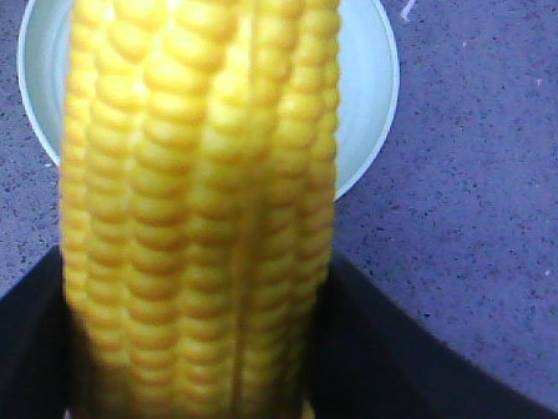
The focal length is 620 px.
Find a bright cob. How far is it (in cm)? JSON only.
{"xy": [199, 149], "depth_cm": 8.3}
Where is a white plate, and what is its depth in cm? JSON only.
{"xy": [368, 51], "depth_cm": 33.8}
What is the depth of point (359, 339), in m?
0.09
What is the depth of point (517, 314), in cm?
31.1
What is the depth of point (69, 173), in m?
0.09
